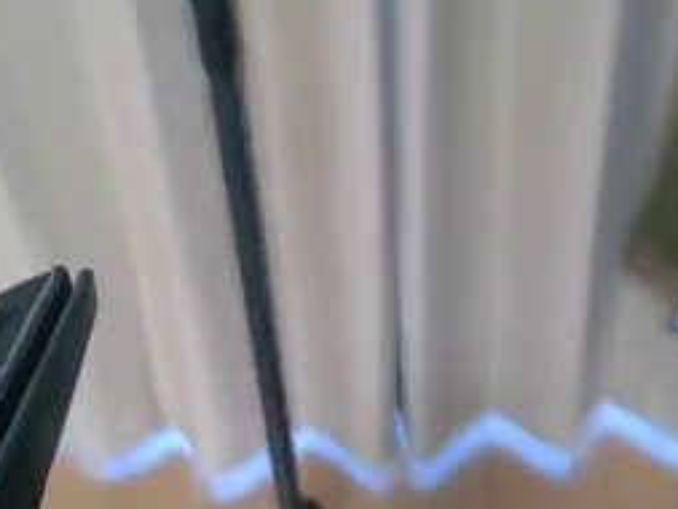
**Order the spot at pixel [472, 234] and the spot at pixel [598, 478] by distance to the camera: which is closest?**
spot at pixel [472, 234]

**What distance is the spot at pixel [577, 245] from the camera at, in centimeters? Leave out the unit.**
84

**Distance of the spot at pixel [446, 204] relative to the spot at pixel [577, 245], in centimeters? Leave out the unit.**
14

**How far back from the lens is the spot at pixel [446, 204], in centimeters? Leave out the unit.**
82

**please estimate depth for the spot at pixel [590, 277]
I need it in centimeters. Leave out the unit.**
87

